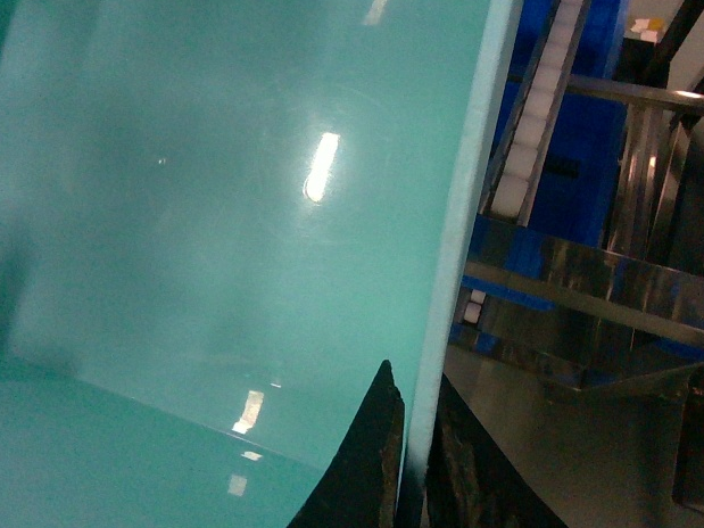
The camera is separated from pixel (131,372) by 19.9 cm.
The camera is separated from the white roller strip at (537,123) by 40.7 cm.
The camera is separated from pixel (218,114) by 20.3 cm.
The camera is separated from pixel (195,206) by 20.2 cm.
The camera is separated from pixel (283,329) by 18.6 cm.
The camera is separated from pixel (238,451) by 17.7 cm.
